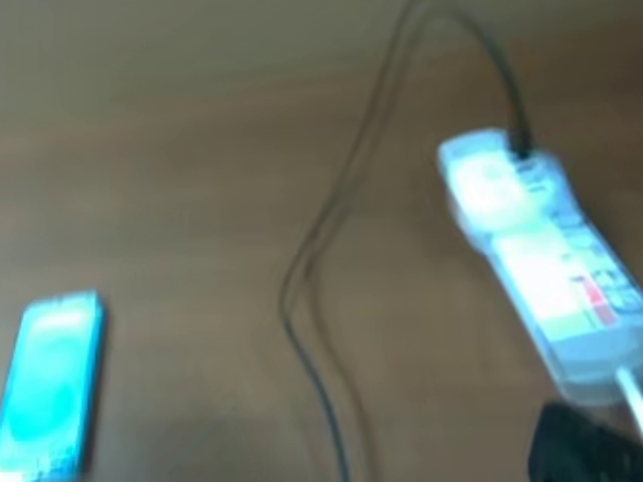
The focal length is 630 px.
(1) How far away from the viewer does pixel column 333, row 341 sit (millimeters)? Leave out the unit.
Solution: 443
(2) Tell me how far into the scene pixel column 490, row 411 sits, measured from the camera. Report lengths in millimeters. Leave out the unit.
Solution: 394
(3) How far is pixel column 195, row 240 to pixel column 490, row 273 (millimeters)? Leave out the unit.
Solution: 236
